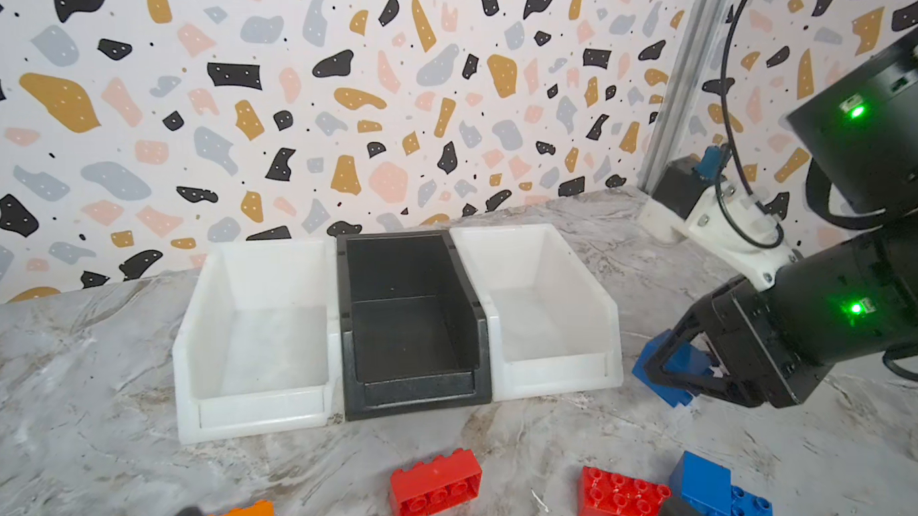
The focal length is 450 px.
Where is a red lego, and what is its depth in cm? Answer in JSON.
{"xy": [427, 488], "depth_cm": 31.0}
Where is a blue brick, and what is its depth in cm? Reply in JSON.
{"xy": [700, 480], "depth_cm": 32.8}
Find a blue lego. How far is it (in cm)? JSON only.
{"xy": [690, 360], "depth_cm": 33.0}
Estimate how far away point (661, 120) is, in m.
0.774
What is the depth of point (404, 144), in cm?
61.0
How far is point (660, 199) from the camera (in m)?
0.303
